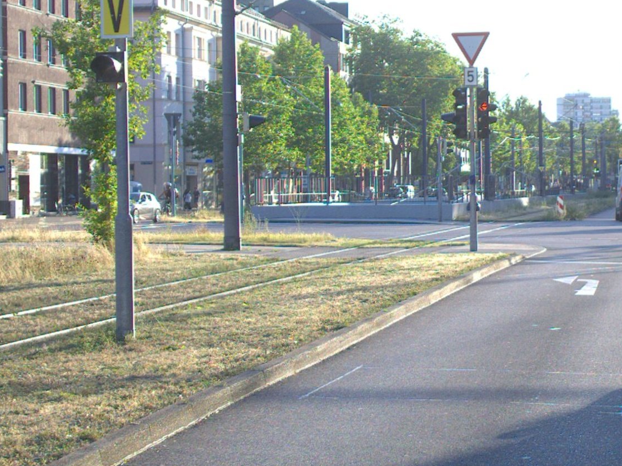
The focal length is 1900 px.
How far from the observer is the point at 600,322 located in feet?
65.6

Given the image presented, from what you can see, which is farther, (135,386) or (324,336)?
(324,336)

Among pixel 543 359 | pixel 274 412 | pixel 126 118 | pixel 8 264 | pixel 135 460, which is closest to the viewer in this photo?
pixel 135 460

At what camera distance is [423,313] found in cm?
2060

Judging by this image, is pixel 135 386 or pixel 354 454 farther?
pixel 135 386

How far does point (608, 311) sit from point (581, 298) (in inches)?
76.9

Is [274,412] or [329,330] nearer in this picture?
[274,412]

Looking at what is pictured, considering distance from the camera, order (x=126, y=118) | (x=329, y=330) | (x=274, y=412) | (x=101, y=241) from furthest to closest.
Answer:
1. (x=101, y=241)
2. (x=126, y=118)
3. (x=329, y=330)
4. (x=274, y=412)

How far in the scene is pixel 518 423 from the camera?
39.4 ft

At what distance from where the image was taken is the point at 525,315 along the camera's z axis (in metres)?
20.9

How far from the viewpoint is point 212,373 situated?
46.1 ft

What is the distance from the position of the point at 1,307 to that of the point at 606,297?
24.6 feet

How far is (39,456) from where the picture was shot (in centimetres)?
967

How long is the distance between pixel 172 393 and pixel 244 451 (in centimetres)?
224

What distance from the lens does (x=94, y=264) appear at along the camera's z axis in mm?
31941

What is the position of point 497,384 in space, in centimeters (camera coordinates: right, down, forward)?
(139, 112, 1411)

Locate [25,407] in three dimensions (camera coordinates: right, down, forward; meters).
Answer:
(-1.79, 1.09, 12.05)

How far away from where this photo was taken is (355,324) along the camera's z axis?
18224 millimetres

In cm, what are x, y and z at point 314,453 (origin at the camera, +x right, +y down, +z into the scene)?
(2, 122, 1060)

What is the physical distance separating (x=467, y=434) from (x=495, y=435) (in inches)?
6.7

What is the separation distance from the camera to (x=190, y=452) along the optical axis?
1064 cm

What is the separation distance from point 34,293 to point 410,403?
13717 mm

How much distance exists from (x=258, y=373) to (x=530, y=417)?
2.26 meters
